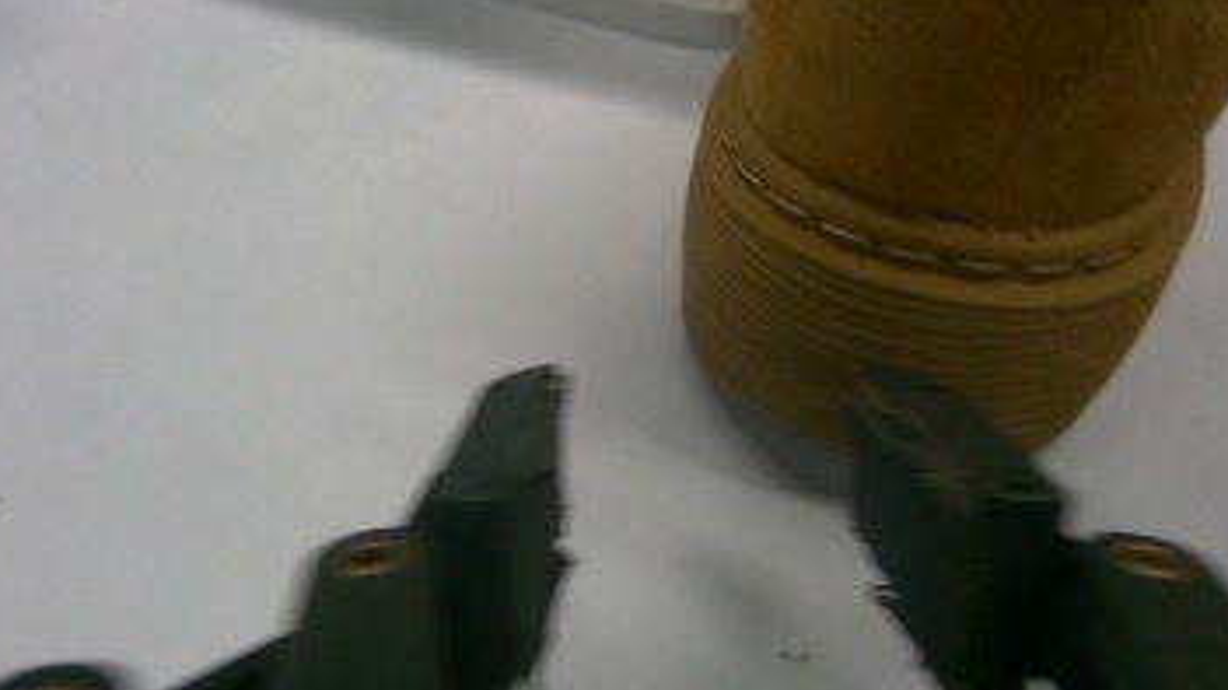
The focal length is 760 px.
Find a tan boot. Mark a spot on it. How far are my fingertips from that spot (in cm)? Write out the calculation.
Where the fingertips would meet: at (702, 425), depth ≈ 11.2 cm
Tan boot: at (967, 106), depth ≈ 9.7 cm
Ahead = object depth - fingertip depth = 9.7 - 11.2 = -1.5 cm
Right of the fingertips ≈ 3.3 cm
Down from the fingertips ≈ -4.2 cm
Distance = sqrt(ahead^2 + right^2 + down^2) = sqrt((-1.5)^2 + 3.3^2 + (-4.2)^2) = 5.5 cm
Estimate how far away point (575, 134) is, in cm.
21.0
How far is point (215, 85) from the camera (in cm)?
23.6
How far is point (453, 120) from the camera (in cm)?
21.7
